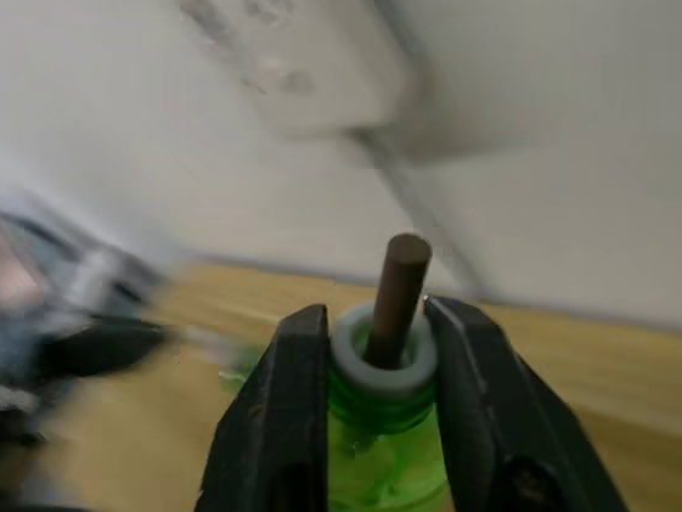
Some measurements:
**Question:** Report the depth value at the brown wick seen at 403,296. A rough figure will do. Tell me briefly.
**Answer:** Looks like 8 centimeters.

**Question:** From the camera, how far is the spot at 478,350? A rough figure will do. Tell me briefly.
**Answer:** 7 centimeters from the camera.

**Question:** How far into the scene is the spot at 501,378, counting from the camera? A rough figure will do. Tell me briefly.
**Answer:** It's 7 centimeters away.

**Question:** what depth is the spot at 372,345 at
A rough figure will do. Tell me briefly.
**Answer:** Depth: 9 centimeters.

